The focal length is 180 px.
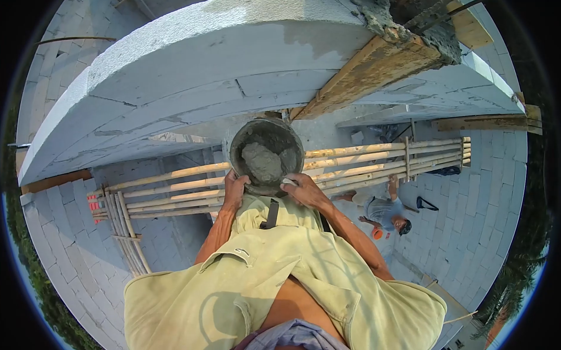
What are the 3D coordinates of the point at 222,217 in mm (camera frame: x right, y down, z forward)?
(-162, 121, 486)

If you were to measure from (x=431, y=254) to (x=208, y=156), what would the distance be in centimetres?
461.4

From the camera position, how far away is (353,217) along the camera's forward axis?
2780 mm

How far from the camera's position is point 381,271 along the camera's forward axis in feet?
1.10

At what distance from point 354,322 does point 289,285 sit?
10.9cm

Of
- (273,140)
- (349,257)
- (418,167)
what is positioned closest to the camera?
(349,257)

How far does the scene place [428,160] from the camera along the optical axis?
151.7 centimetres

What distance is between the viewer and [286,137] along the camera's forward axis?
63.4cm

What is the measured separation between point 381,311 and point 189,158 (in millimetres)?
3661

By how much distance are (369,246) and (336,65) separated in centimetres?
45.1

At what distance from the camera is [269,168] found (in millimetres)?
557

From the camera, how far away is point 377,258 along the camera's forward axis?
14.82 inches

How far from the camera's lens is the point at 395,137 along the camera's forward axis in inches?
113.15

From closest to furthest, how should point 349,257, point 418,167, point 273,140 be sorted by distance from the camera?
point 349,257, point 273,140, point 418,167

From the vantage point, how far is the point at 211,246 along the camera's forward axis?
0.42 meters

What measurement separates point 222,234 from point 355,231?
1.162 ft

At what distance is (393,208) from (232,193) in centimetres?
193.0

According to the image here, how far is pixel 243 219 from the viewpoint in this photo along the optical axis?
0.48 metres

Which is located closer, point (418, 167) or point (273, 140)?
point (273, 140)

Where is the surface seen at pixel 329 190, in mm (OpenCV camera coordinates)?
(415, 135, 1492)

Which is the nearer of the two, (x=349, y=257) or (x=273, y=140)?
(x=349, y=257)

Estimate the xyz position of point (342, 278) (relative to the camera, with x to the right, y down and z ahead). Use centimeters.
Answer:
(9.2, 15.5, 22.9)
